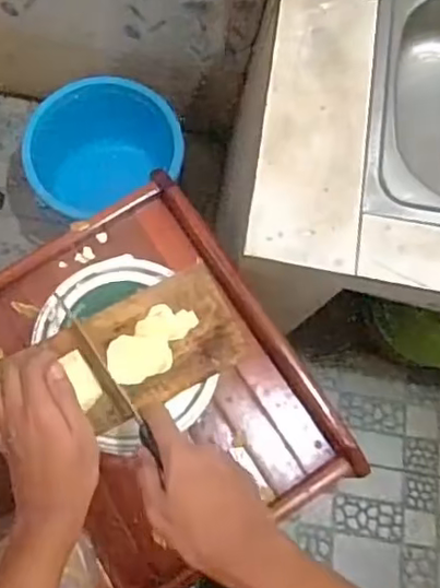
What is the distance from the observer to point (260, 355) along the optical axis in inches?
32.43

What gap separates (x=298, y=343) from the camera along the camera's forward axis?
1.395m

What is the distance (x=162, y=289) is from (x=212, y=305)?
49mm

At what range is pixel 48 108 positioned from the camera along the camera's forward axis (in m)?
1.193

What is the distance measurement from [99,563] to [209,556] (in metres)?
0.338

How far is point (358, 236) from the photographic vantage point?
2.644ft

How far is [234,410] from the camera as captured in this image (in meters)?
0.812

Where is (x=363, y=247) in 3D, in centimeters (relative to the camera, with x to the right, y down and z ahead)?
(16.5, -5.9, 80.3)

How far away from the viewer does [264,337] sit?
2.729 ft

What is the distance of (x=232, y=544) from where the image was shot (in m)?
0.471

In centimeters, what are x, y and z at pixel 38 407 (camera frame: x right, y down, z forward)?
(-14.2, 8.6, 50.8)

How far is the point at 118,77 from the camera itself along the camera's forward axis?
1222 mm

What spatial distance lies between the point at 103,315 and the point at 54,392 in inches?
4.14

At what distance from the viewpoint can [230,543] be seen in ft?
1.546

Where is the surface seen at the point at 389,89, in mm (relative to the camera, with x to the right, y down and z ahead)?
(216, -268, 857)
